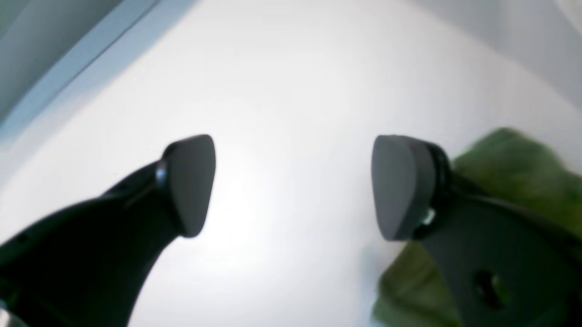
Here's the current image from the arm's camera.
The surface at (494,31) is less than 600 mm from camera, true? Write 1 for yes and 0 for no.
1
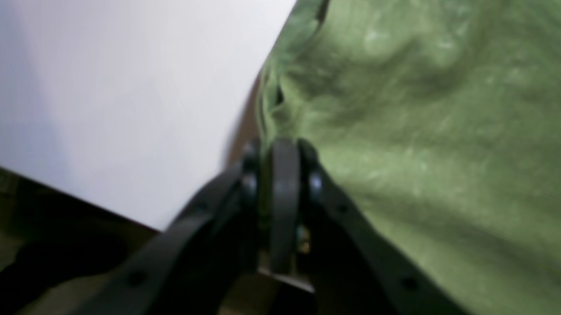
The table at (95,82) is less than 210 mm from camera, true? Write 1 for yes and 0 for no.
1
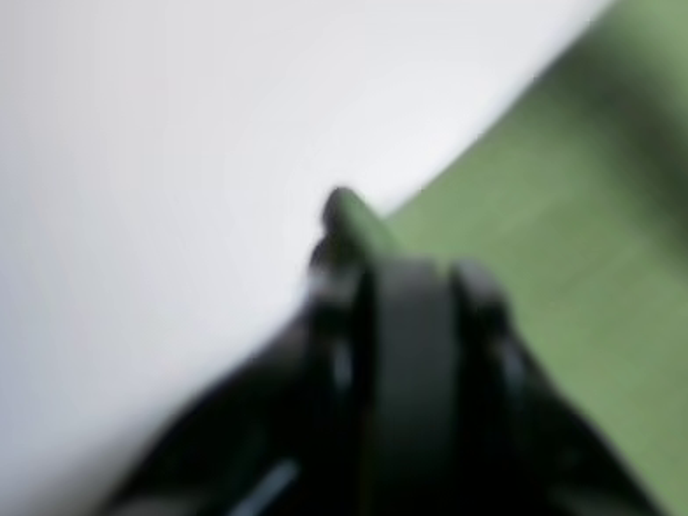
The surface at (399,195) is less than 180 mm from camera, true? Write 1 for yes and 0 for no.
0
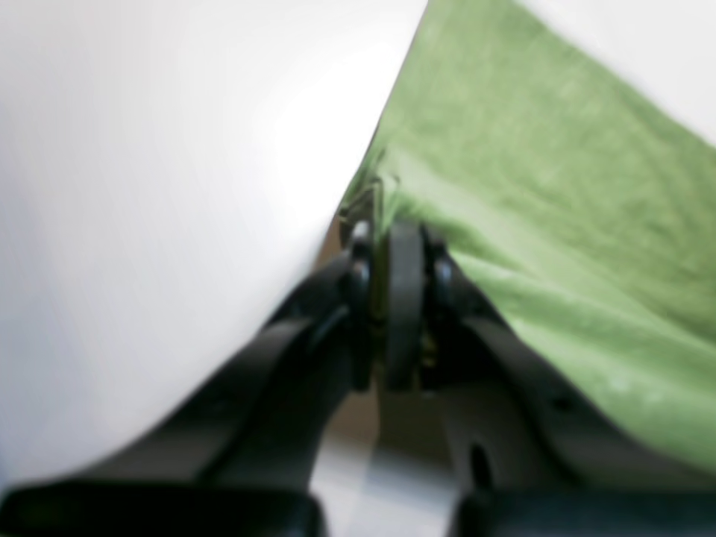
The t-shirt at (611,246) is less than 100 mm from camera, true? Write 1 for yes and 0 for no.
0
